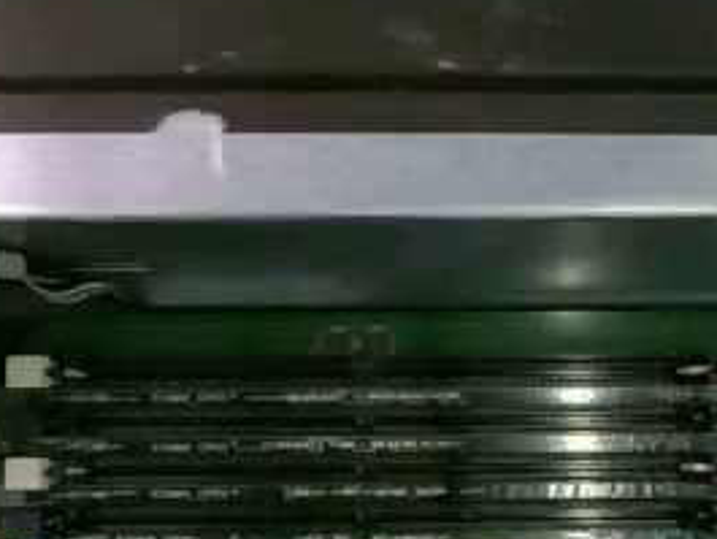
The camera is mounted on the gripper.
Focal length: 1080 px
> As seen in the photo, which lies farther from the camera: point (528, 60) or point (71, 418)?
point (71, 418)
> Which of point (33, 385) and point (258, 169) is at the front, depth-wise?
point (258, 169)
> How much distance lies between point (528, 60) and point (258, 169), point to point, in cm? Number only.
2.2
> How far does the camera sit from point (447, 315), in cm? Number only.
23.7
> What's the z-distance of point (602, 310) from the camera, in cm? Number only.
24.4
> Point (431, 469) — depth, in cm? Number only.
23.2
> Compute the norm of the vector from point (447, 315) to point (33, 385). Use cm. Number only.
8.9
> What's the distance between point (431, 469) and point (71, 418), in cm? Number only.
7.7
